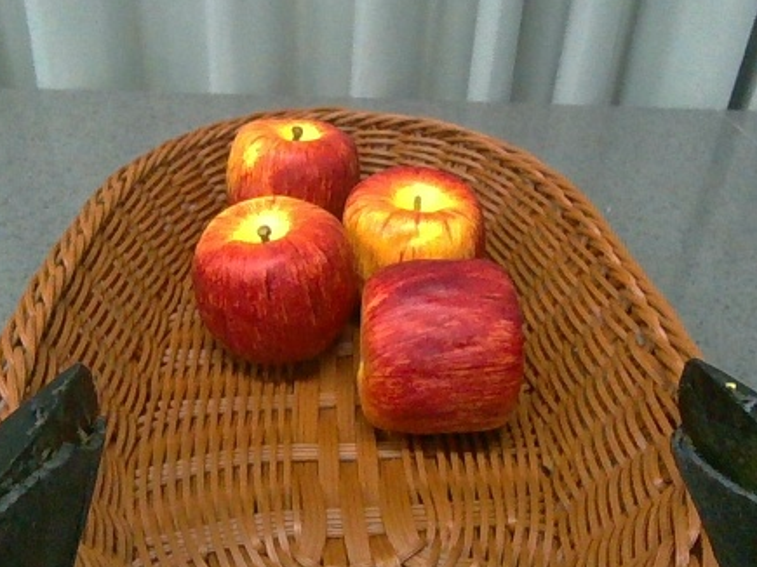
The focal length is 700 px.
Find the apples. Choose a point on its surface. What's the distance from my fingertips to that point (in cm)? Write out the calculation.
Where the fingertips would meet: pixel (373, 372), depth ≈ 10.2 cm
Apples: pixel (272, 279), depth ≈ 27.4 cm
Ahead = object depth - fingertip depth = 27.4 - 10.2 = 17.2 cm
Right of the fingertips ≈ -2.5 cm
Down from the fingertips ≈ 0.0 cm
Straight-line distance = √(ahead² + right² + down²) = √(17.2² + (-2.5)² + 0.0²) = 17.4 cm
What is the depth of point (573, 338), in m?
0.289
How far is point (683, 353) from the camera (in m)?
0.237
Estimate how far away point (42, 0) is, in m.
0.620
